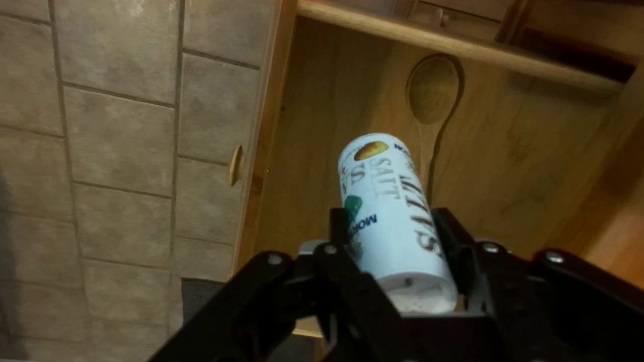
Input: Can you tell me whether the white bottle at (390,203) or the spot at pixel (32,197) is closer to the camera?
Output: The white bottle at (390,203) is nearer the lens.
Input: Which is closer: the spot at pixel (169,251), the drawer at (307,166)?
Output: The drawer at (307,166), it seems.
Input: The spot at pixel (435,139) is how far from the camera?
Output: About 435 millimetres from the camera.
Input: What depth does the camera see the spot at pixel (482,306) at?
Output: Its depth is about 104 millimetres.
